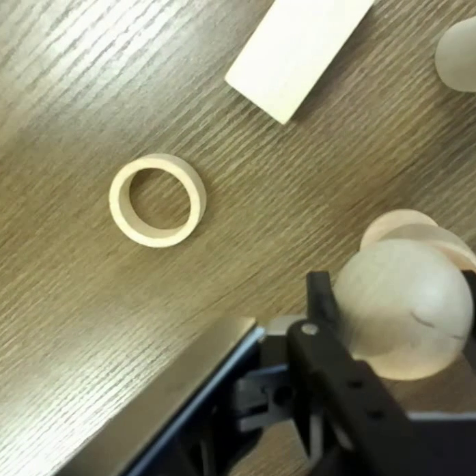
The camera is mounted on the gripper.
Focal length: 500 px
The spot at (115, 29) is 0.0 centimetres above the tabletop.
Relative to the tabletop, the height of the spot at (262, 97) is 2.8 centimetres.
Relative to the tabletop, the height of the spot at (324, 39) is 2.9 centimetres.
